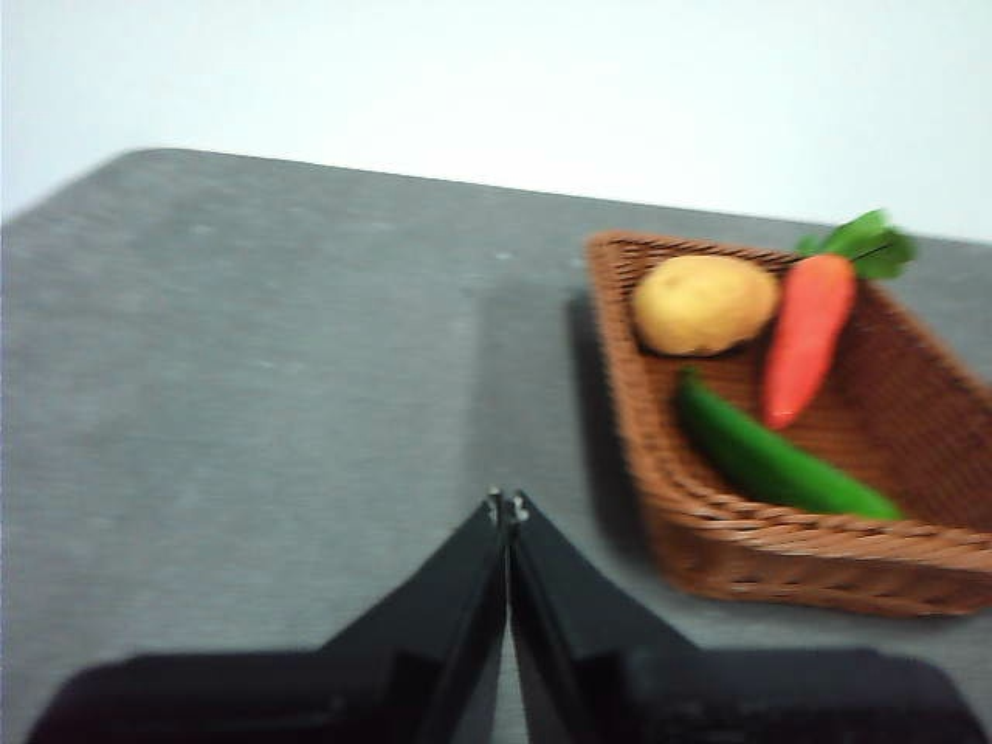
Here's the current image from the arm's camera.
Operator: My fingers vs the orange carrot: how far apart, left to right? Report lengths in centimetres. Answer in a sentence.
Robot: Laterally, the orange carrot lies away from the gripper tips by 17.4 centimetres to the right.
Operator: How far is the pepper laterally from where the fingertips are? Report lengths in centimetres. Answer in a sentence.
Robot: The TCP must translate sideways to align with the pepper, by 11.8 centimetres to the right.
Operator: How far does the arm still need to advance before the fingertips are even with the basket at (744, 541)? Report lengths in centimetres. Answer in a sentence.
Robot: In the gripper's forward direction, the gap from the tips to the basket measures 8.5 centimetres.
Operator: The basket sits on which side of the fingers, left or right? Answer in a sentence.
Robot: Measured against the claw, the basket lies right.
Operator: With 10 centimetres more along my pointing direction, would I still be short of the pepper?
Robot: Yes
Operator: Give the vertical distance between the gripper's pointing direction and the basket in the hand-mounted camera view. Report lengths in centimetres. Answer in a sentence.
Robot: The vertical component of the basket's offset from the gripper axis, in the wrist image, is 6.3 centimetres down.
